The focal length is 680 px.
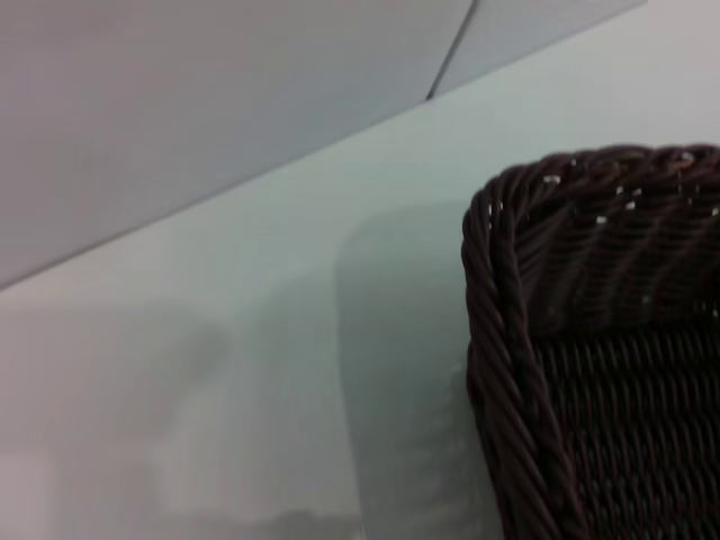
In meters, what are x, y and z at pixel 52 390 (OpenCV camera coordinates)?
(-0.111, 0.044, 0.255)

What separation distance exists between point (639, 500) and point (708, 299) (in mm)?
104

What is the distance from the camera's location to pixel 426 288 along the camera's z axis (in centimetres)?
30.8

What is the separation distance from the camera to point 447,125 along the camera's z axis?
0.356 meters

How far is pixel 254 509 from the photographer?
25.1 centimetres

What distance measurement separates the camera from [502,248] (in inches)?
8.23

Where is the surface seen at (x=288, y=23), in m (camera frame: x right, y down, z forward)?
(-0.022, -0.088, 0.242)

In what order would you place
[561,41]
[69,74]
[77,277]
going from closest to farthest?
[69,74], [77,277], [561,41]

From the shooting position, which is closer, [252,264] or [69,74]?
[69,74]

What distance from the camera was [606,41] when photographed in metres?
0.413

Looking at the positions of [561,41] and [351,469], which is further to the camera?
[561,41]

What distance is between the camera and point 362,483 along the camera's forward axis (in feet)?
0.864

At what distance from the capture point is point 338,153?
1.091 feet

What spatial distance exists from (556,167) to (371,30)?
97mm

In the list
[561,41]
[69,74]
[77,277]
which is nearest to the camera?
[69,74]

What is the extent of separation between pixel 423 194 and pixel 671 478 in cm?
16.4

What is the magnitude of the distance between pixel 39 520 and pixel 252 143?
0.164 m

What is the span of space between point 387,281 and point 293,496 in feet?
0.332

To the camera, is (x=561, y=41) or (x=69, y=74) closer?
(x=69, y=74)

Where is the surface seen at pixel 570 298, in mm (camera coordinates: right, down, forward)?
(96, 11, 302)

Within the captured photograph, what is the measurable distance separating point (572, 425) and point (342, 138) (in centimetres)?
16.9

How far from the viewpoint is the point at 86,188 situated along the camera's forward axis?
251mm

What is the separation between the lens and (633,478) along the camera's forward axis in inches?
11.22
